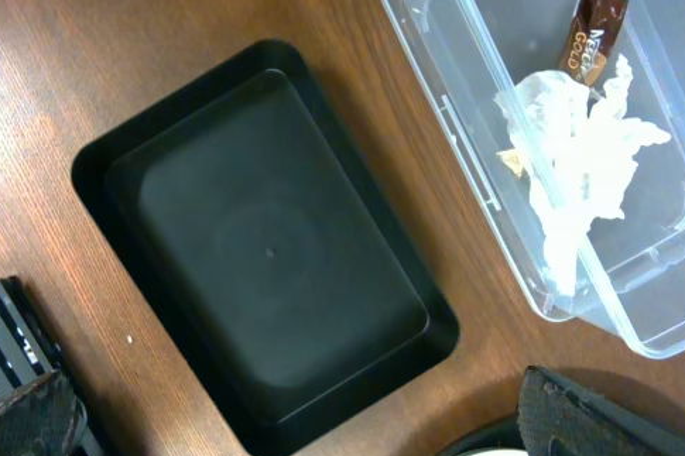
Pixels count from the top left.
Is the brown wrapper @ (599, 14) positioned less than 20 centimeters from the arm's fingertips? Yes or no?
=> no
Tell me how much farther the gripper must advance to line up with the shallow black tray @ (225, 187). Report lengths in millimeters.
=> Approx. 270 millimeters.
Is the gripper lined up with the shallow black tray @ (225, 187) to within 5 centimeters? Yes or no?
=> no
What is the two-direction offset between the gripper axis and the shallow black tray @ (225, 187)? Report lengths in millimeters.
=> Left by 59 millimeters, down by 55 millimeters.
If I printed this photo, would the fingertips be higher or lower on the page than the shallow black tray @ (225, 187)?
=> Lower.
